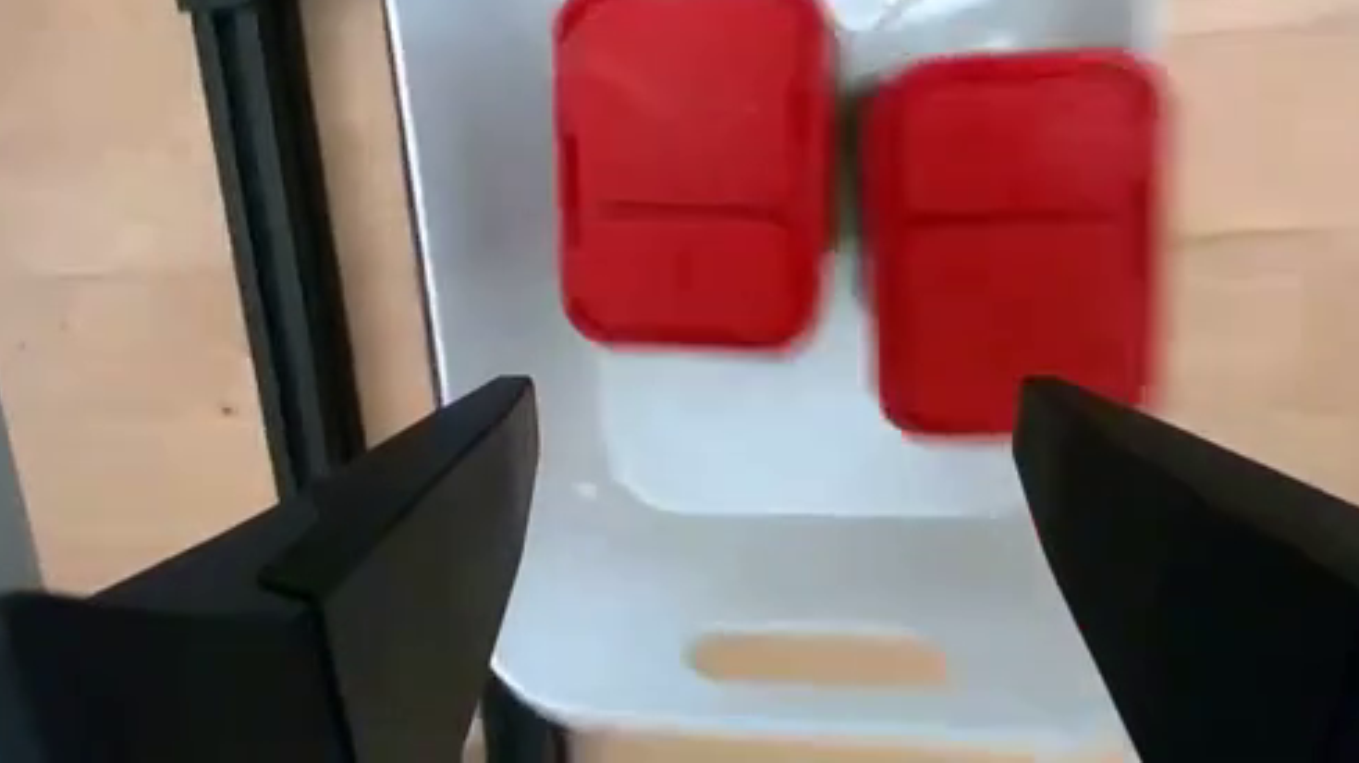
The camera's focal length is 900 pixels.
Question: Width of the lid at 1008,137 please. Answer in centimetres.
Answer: The lid at 1008,137 has a width of 4.5 centimetres.

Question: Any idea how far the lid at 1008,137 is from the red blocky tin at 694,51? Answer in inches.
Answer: The Euclidean distance from the lid at 1008,137 to the red blocky tin at 694,51 measures 2.1 inches.

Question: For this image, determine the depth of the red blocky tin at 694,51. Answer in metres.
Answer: The red blocky tin at 694,51 lies at roughly 0.151 metres from the camera.

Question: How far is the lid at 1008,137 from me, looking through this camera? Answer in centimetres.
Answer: From the viewpoint of this photo, the lid at 1008,137 is 14.5 centimetres away.

